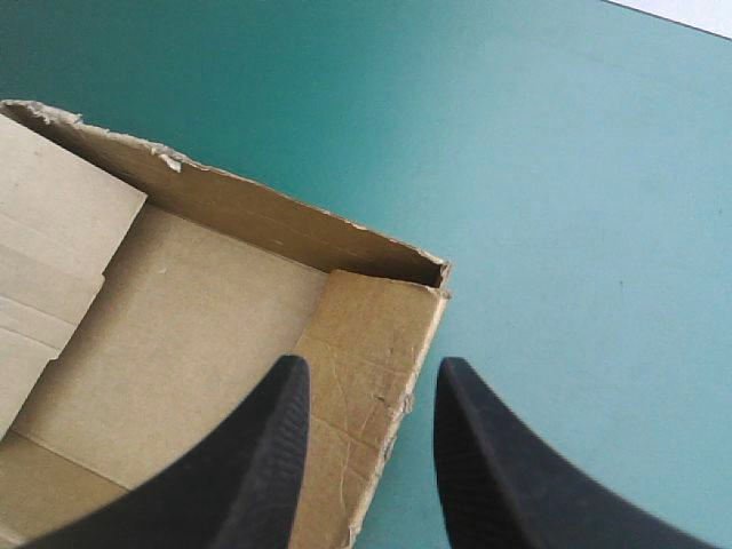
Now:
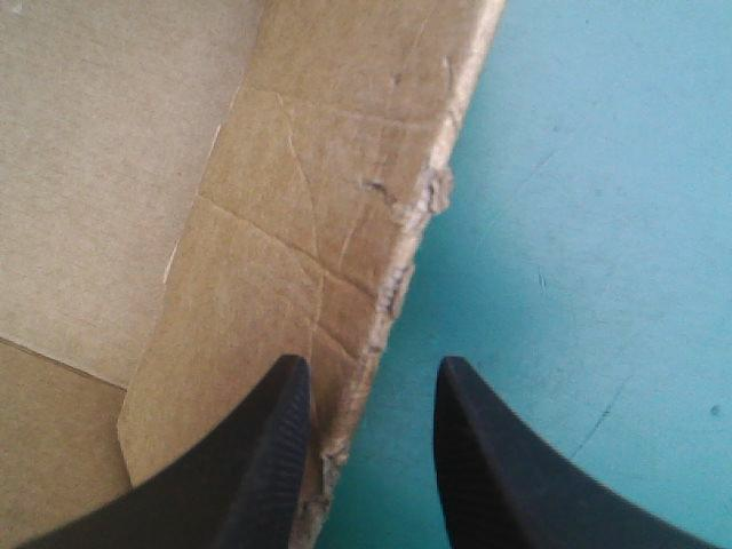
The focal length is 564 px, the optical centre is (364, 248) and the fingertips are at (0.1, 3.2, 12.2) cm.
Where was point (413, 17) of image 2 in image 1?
[399, 325]
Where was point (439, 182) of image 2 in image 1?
[408, 400]
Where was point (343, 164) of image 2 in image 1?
[363, 385]
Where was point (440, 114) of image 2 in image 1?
[410, 371]
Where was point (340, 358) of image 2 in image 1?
[359, 481]
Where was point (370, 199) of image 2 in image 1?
[376, 404]
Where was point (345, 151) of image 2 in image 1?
[365, 379]
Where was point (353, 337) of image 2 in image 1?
[366, 470]
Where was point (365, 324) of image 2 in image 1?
[372, 463]
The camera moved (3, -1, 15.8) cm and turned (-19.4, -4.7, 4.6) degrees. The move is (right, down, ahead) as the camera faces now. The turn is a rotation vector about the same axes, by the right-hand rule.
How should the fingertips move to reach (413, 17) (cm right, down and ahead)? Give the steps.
In image 1: (399, 325)
Lens distortion: small
Corrected for the turn = (399, 325) rotated by (19.4, 4.7, -4.6) degrees = (445, 127)
Shift in y = 127 - 17 = 110 px
Pixels from centre = 127 - 248 = -121 px
Depth = (focal length × move down - pixels from centre × move ahead) / shift = (564 × (-1) - (-121) × 15.8) / 110 = (-564 - (-1911.8)) / 110 = 1347.8 / 110 = 12.3 cm
Right of the camera = (x - centre x) × depth / focal length = (413 - 364) × 12.3 / 564 = 1.1 cm
Down from the camera = (y - centre y) × depth / focal length = (17 - 248) × 12.3 / 564 = -5.0 cm
Offset = (right, down, depth) - fingertips = (1.1, -5.0, 12.3) - (0.1, 3.2, 12.2) = (1.0, -8.2, 0.1) cm
Between the fingers? no
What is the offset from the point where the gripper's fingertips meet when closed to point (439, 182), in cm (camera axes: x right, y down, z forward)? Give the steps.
In image 1: (408, 400)
Lens distortion: small, but the point shifts too little to triangulate reliably
Estimated depth ≈ 11.3 cm
Right of the camera = (x - centre x) × depth / focal length = (439 - 364) × 11.3 / 564 = 1.5 cm
Down from the camera = (y - centre y) × depth / focal length = (182 - 248) × 11.3 / 564 = -1.3 cm
Offset = (right, down, depth) - fingertips = (1.5, -1.3, 11.3) - (0.1, 3.2, 12.2) = (1.4, -4.5, -0.9) cm
Between the fingers? no
